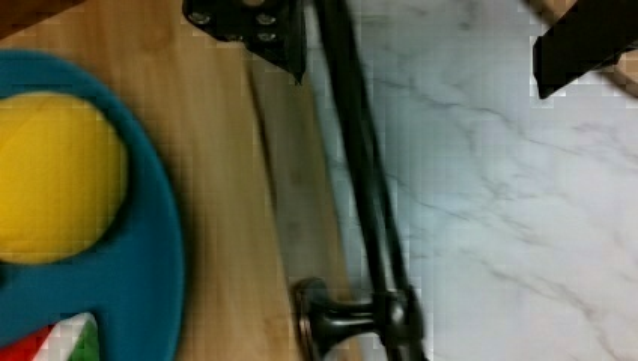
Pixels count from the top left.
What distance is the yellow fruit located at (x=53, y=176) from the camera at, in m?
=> 0.195 m
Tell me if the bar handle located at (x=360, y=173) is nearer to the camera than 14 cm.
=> No
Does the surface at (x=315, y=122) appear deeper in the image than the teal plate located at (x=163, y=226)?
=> Yes
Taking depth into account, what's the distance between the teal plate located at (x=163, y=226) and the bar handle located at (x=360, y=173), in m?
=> 0.108 m
